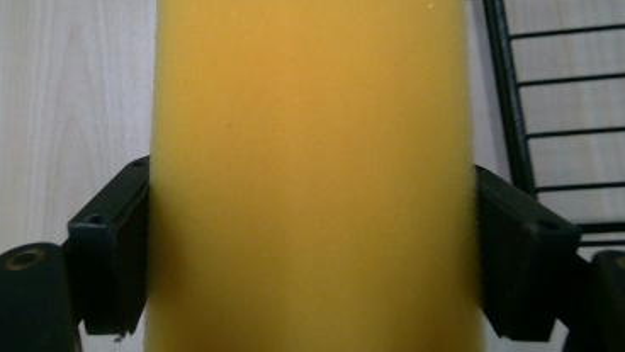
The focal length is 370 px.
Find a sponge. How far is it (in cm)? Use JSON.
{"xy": [313, 254], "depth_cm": 6.6}
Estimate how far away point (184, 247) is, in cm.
6.7
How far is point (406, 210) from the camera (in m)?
0.066
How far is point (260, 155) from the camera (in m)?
0.068
